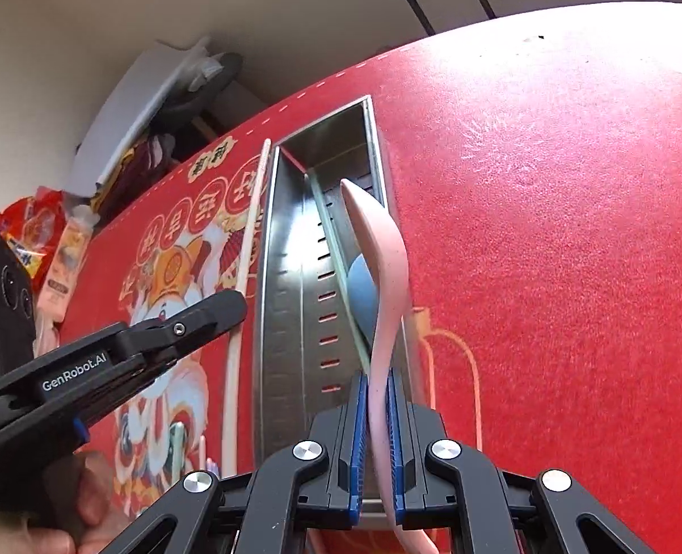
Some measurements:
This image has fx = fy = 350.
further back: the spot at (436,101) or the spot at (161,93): the spot at (161,93)
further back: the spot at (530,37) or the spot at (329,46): the spot at (329,46)
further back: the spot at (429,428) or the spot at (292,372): the spot at (292,372)
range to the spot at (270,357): 20 centimeters
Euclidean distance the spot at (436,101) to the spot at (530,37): 13 centimeters
